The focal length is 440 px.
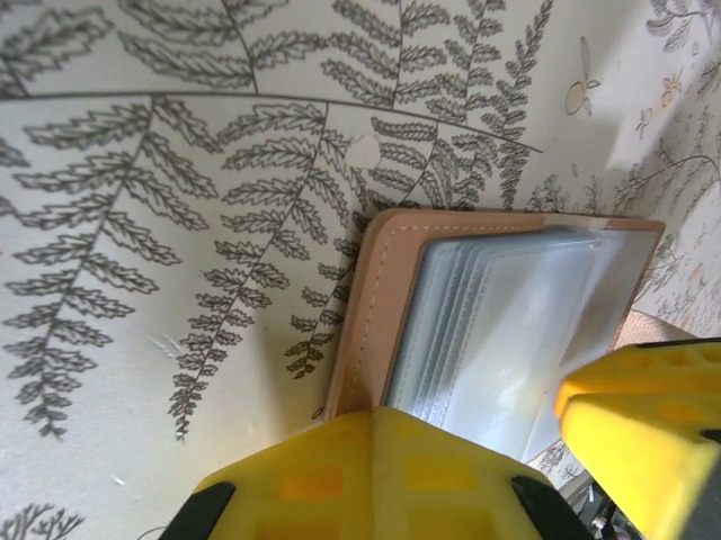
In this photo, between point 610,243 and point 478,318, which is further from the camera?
point 610,243

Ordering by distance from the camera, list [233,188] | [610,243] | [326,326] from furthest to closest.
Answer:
[610,243]
[326,326]
[233,188]

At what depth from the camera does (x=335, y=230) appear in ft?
0.246

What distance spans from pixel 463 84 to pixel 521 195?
3.8 centimetres

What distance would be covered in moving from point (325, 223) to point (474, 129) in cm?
3.9

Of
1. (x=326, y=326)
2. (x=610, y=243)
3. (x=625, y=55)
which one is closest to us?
(x=326, y=326)

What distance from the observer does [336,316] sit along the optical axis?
0.273 ft

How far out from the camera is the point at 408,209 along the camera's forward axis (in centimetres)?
8.0

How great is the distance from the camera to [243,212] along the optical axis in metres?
0.063

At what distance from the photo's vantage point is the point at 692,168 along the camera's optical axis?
0.195 meters

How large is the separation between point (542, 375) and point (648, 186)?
0.288 feet

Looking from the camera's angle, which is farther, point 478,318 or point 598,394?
point 598,394

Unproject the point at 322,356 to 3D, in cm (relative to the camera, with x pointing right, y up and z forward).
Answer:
(-0.8, -1.6, 8.5)

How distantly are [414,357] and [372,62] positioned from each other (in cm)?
5.7

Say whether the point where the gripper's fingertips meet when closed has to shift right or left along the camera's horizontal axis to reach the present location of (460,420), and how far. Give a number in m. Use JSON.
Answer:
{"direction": "right", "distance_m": 0.023}

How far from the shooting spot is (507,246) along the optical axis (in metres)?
0.097

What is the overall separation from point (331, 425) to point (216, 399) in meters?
0.022

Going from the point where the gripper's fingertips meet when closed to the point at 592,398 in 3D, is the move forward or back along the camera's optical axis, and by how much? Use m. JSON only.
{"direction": "forward", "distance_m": 0.039}

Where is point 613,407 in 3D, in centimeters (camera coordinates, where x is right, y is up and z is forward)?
(7.2, -4.0, 12.5)

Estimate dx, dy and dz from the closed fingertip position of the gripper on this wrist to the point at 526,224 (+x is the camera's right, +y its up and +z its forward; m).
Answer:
(0.038, 0.046, 0.014)

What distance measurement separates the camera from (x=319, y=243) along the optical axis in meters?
0.074

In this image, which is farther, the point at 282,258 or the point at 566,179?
the point at 566,179

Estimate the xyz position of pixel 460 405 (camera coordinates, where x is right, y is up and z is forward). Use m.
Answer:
(0.024, -0.034, 0.111)

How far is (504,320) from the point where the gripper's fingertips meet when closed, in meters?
0.042

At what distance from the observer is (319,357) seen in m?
0.084

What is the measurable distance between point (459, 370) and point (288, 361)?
44 millimetres

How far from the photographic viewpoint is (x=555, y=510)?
0.181 feet
